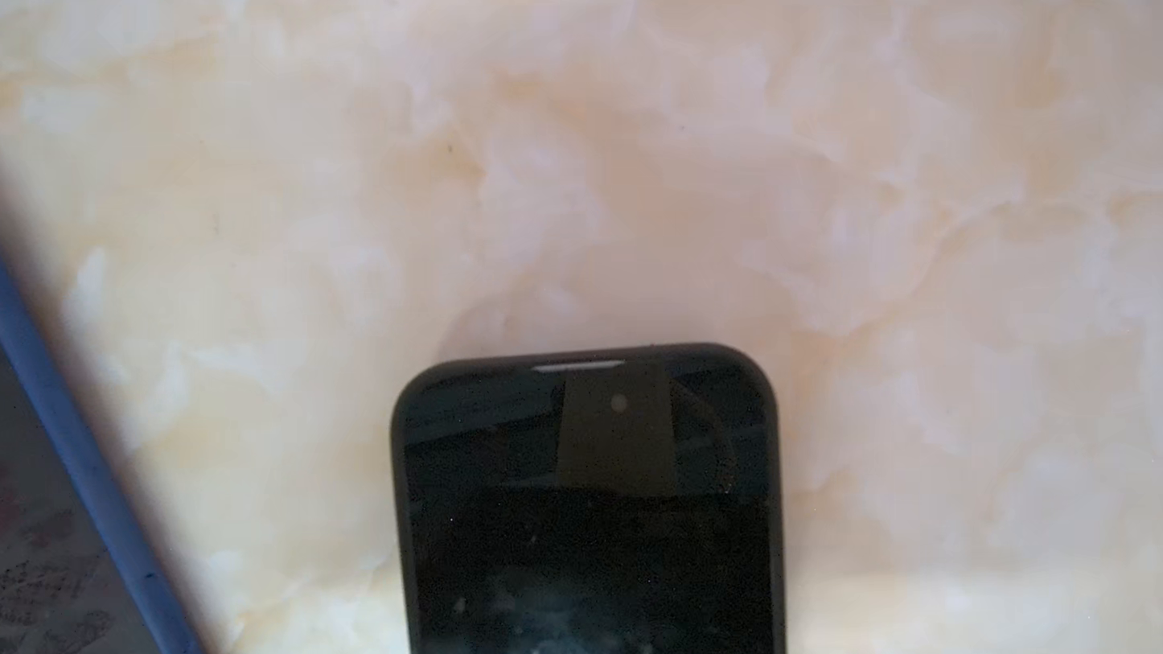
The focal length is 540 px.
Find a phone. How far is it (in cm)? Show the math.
Pixel: (592, 502)
Edge pixels: (410, 634), (782, 616)
Apparent size = √((782 − 410)² + (634 − 616)²) = 372 px
Physical size ≈ 7.5 cm
Depth = focal length × physical size ÷ apparent size = 540 × 7.5 ÷ 372 = 10.9 cm
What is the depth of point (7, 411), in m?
0.107
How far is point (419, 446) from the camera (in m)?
0.105
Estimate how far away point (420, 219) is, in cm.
11.2
